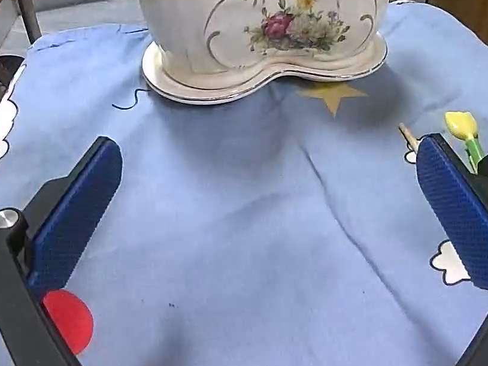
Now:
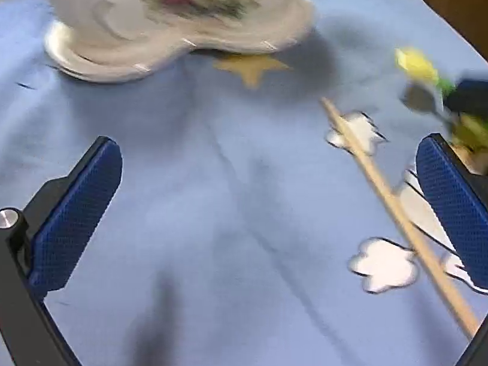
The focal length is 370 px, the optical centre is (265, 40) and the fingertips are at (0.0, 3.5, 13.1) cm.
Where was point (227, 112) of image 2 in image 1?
[316, 134]
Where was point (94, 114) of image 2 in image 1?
[191, 135]
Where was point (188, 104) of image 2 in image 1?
[280, 126]
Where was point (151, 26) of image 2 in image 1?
[251, 56]
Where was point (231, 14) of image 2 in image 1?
[320, 47]
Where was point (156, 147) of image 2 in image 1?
[254, 164]
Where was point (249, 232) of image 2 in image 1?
[343, 238]
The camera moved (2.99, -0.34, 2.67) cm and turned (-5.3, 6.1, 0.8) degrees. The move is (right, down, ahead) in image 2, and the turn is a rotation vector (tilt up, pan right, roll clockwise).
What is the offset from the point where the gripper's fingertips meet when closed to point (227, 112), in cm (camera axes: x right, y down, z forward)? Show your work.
Same point in image 1: (316, 134)
Lens distortion: small
Without the rotation = (316, 134) rotated by (5.3, -6.1, -0.8) degrees = (277, 97)
Disparity in x = 277 - 227 = 50 px
Pixels from centre = 277 - 265 = 12 px
Depth = (focal length × move right - pixels from centre × move ahead) / disparity = (370 × 2.99 - 12 × 2.67) / 50 = (1106.3 - 32.04) / 50 = 1074.26 / 50 = 21.5 cm
Right of the camera = (x - centre x) × depth / focal length = (227 - 265) × 21.5 / 370 = -2.2 cm
Down from the camera = (y - centre y) × depth / focal length = (112 - 40) × 21.5 / 370 = 4.2 cm
Offset = (right, down, depth) - fingertips = (-2.2, 4.2, 21.5) - (0.0, 3.5, 13.1) = (-2.2, 0.7, 8.4) cm
Between the fingers? no
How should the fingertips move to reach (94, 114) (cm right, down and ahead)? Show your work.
Same point in image 1: (191, 135)
Lens distortion: too large to triangulate
Depth ≈ 19.5 cm
Right of the camera ≈ -9.9 cm
Down from the camera ≈ 4.3 cm
Offset = (right, down, depth) - fingertips = (-9.9, 4.3, 19.5) - (0.0, 3.5, 13.1) = (-9.9, 0.8, 6.4) cm
Between the fingers? no
